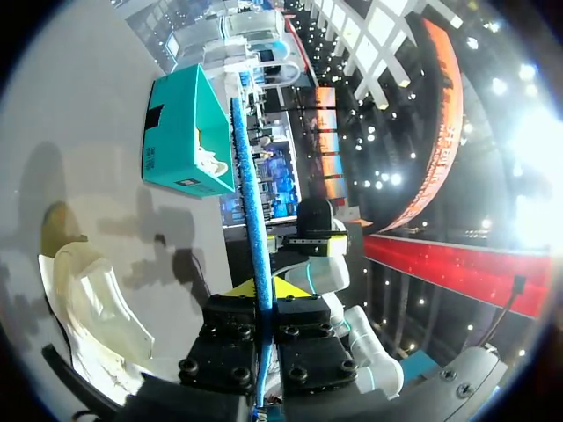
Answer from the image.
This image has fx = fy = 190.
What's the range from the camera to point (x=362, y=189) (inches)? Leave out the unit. 227.2
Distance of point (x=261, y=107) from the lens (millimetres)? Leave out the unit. 5778
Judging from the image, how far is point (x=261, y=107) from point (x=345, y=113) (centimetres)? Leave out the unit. 304.6
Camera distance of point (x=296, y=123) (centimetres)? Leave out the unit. 607.0
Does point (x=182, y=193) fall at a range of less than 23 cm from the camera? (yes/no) No
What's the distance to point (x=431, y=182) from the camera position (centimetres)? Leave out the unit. 279.4
